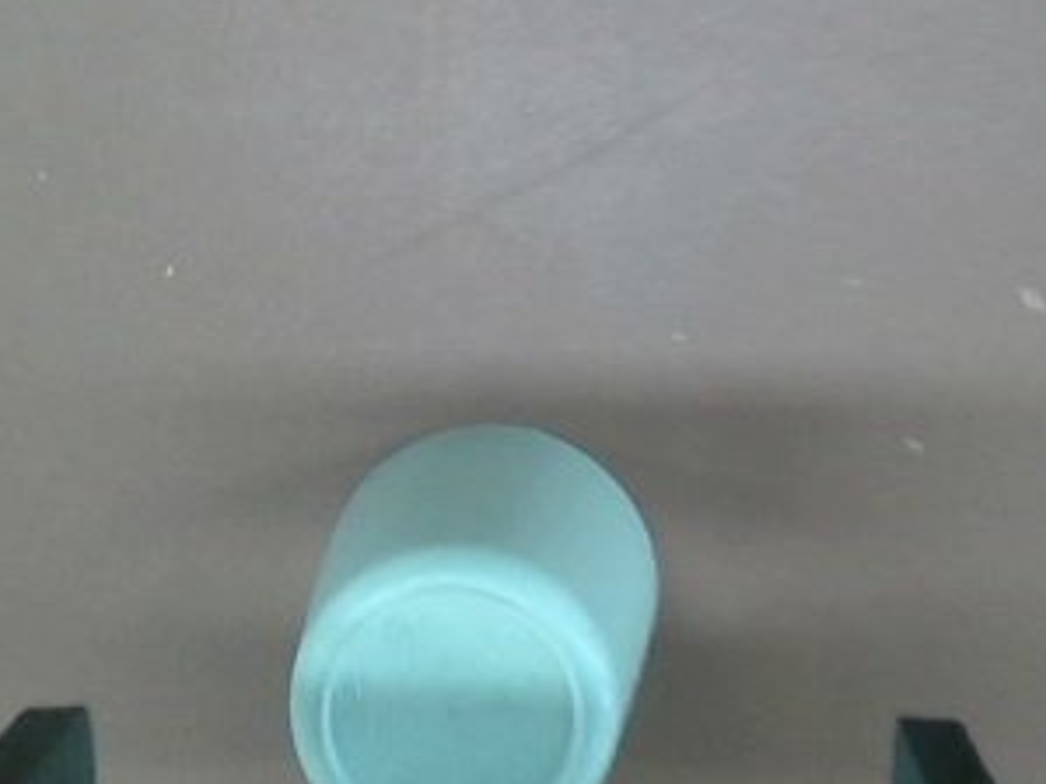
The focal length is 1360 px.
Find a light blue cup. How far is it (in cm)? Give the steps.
Location: (484, 610)
Opposite edges: (313, 599), (631, 694)
Apparent size = sqrt((631 - 313)**2 + (694 - 599)**2) = 332 px
True size ~ 5.8 cm
Distance from the camera = focal length * true size / apparent size = 1360 * 5.8 / 332 = 23.8 cm
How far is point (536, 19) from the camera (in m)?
0.308
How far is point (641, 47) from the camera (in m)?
0.308
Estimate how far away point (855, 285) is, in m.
0.308
